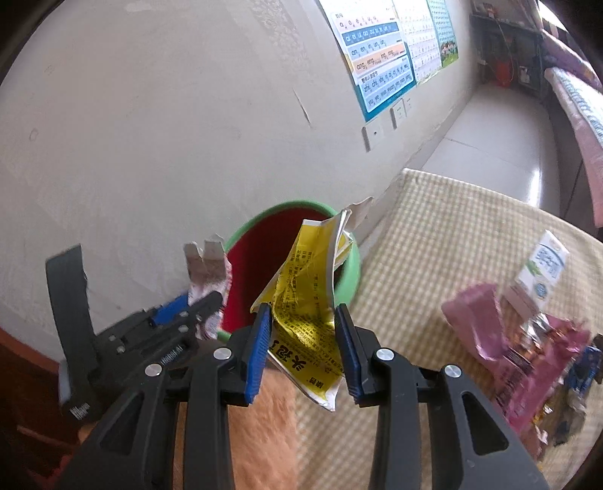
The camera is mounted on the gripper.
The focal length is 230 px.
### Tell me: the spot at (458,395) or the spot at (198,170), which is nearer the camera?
spot at (458,395)

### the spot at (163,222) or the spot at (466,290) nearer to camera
spot at (466,290)

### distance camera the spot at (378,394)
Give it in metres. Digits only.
0.061

